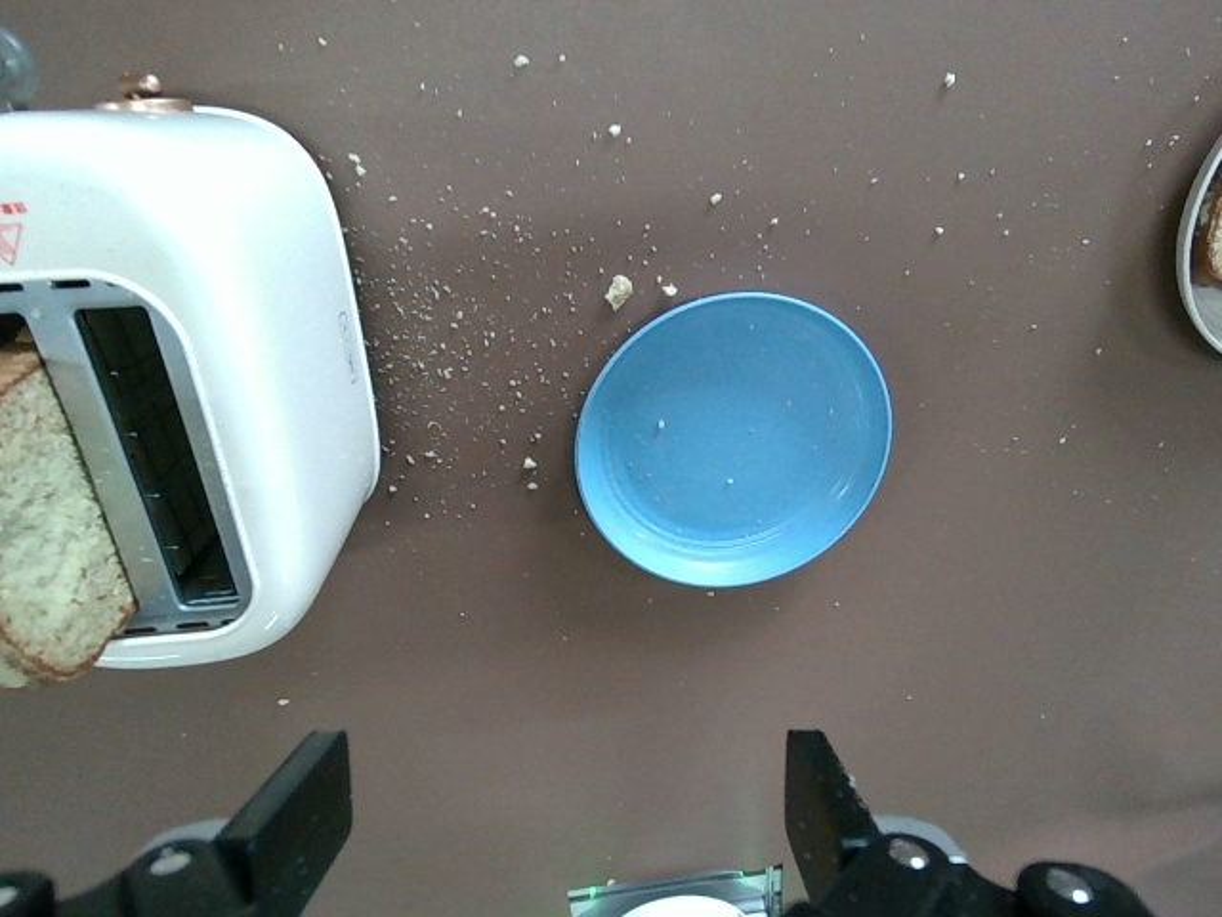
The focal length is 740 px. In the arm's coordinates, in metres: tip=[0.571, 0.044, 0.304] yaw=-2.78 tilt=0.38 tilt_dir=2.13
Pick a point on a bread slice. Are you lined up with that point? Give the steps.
Bread slice: pixel (65, 593)
Spot straight below the gripper: (555, 340)
Error right in the picture ~ -0.183 m
Error up in the picture ~ -0.029 m
Picture right, in the arm's axes = (cos(yaw), sin(yaw)) = (cos(-2.78), sin(-2.78)) = (-0.935, -0.354)
Picture up, in the arm's axes = (-sin(yaw), cos(yaw)) = (0.354, -0.935)
Move = error right * picture right + error up * picture up = -0.183 * (-0.935, -0.354) + (-0.029) * (0.354, -0.935) = (0.161, 0.092) m
Goal = tip + move = (0.571, 0.044) + (0.161, 0.092) = (0.732, 0.136) m
Distance to move = sqrt(0.161**2 + 0.092**2) = 0.185 m
Lined up (within 0.02 m)? 0.185 >= 0.02, so no
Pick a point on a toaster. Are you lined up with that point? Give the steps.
Toaster: pixel (176, 277)
Spot straight below the gripper: (555, 340)
Error right in the picture ~ -0.128 m
Error up in the picture ~ 0.076 m
Picture right, in the arm's axes = (cos(yaw), sin(yaw)) = (cos(-2.78), sin(-2.78)) = (-0.935, -0.354)
Picture up, in the arm's axes = (-sin(yaw), cos(yaw)) = (0.354, -0.935)
Move = error right * picture right + error up * picture up = -0.128 * (-0.935, -0.354) + 0.076 * (0.354, -0.935) = (0.147, -0.026) m
Goal = tip + move = (0.571, 0.044) + (0.147, -0.026) = (0.718, 0.018) m
Distance to move = sqrt(0.147**2 + (-0.026)**2) = 0.149 m
Lined up (within 0.02 m)? 0.149 >= 0.02, so no
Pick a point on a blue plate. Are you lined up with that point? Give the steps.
Blue plate: pixel (736, 425)
Spot straight below the gripper: (555, 340)
Error right in the picture ~ 0.110 m
Error up in the picture ~ -0.059 m
Picture right, in the arm's axes = (cos(yaw), sin(yaw)) = (cos(-2.78), sin(-2.78)) = (-0.935, -0.354)
Picture up, in the arm's axes = (-sin(yaw), cos(yaw)) = (0.354, -0.935)
Move = error right * picture right + error up * picture up = 0.110 * (-0.935, -0.354) + (-0.059) * (0.354, -0.935) = (-0.124, 0.016) m
Goal = tip + move = (0.571, 0.044) + (-0.124, 0.016) = (0.447, 0.060) m
Distance to move = sqrt((-0.124)**2 + 0.016**2) = 0.125 m
Lined up (within 0.02 m)? 0.125 >= 0.02, so no
